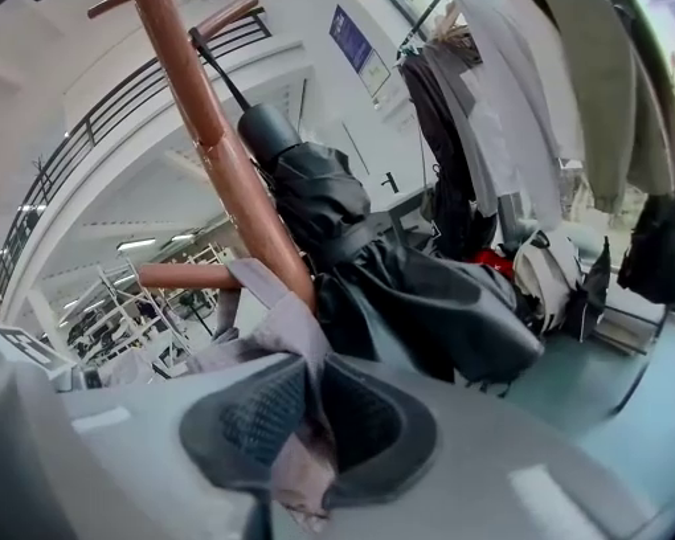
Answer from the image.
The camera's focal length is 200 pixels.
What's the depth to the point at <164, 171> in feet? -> 6.8
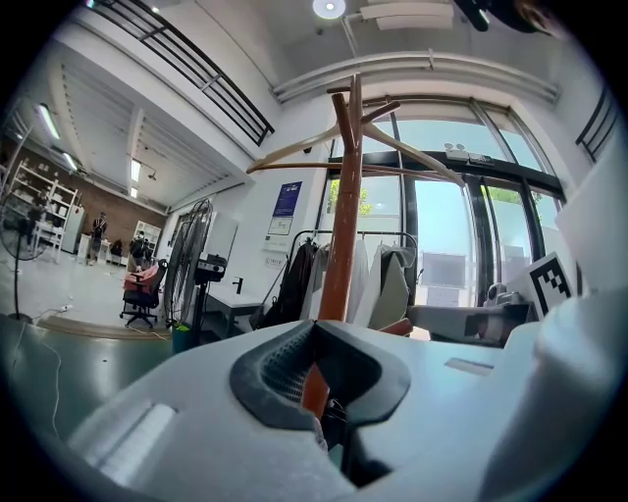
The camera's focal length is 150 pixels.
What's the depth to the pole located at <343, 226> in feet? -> 0.6
